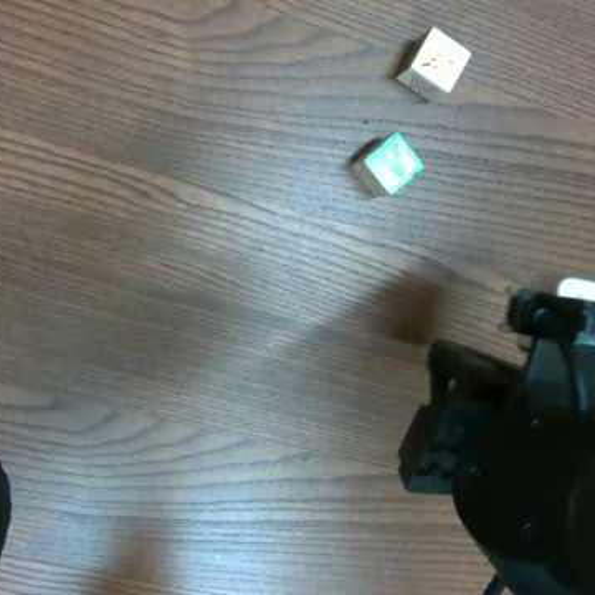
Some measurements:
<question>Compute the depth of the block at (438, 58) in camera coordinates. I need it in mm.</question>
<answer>337 mm.</answer>
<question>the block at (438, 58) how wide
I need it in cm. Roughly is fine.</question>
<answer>3 cm.</answer>
